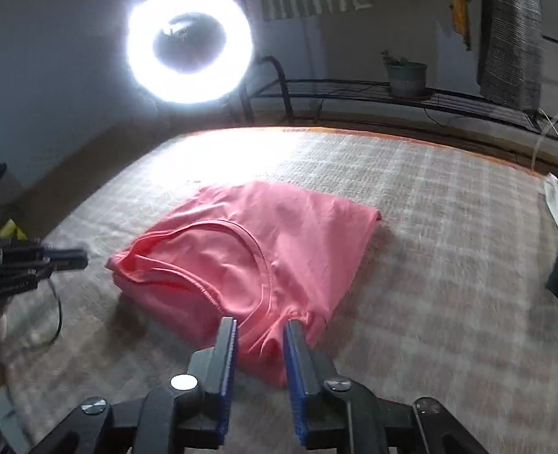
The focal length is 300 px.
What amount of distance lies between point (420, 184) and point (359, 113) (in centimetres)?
112.6

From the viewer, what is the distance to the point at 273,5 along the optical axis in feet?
2.810

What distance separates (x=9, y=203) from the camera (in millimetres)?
1611

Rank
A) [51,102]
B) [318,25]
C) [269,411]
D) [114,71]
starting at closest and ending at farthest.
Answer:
[269,411] → [318,25] → [51,102] → [114,71]

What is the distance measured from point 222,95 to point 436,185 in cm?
49.6

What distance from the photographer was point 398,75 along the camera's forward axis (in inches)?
32.15

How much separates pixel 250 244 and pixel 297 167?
0.177 meters

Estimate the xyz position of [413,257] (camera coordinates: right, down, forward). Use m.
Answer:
(0.127, 0.027, 0.256)

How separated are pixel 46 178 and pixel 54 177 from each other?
153 millimetres

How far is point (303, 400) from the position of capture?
0.237 ft

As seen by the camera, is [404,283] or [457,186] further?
[457,186]

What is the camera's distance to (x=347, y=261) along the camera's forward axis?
0.261 meters

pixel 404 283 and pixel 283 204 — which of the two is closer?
pixel 404 283

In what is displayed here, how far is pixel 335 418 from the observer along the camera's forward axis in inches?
2.63

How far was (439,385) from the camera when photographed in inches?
6.38

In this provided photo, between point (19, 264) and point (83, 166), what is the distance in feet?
6.354

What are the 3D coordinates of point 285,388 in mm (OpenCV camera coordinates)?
(6, 113, 186)

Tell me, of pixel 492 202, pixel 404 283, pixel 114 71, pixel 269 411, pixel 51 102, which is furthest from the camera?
pixel 114 71

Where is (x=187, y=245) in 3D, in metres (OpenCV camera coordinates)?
(-0.098, 0.019, 0.304)

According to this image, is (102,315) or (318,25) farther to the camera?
(318,25)

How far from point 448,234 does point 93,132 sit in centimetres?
280.3

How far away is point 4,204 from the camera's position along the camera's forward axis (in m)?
1.568

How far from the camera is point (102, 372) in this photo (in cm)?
21.2
